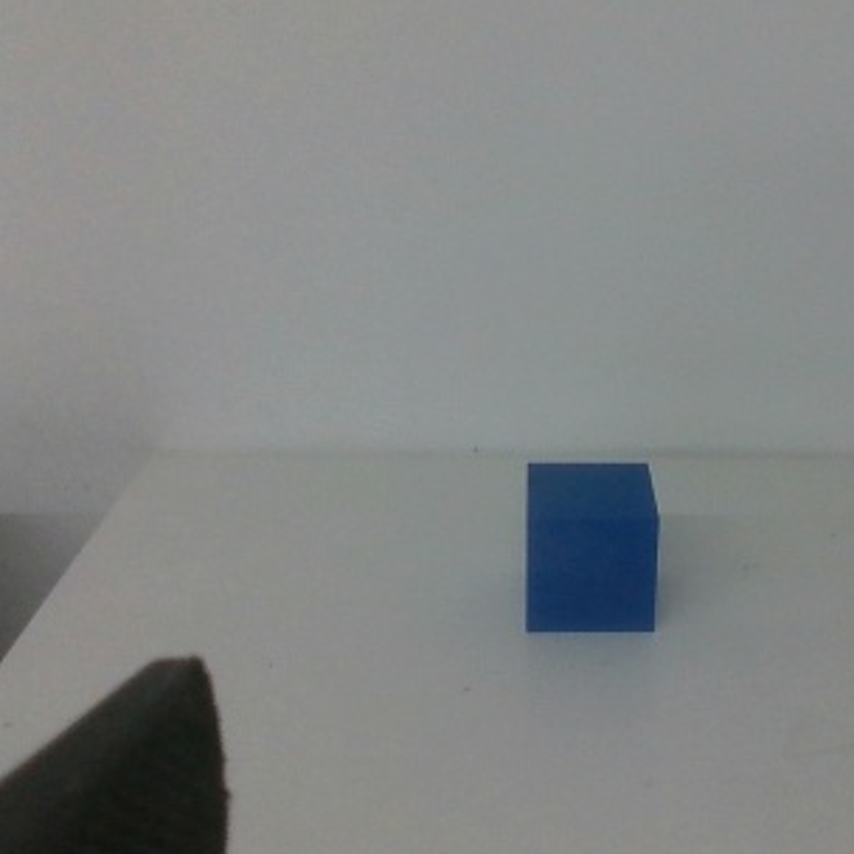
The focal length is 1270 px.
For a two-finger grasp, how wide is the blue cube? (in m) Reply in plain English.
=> It's about 0.048 meters across.
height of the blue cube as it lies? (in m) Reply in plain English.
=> It's 0.053 meters tall.
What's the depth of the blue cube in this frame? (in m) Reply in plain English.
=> Approximately 0.474 meters.
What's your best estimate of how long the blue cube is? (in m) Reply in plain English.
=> I'd put the blue cube at 0.068 meters.
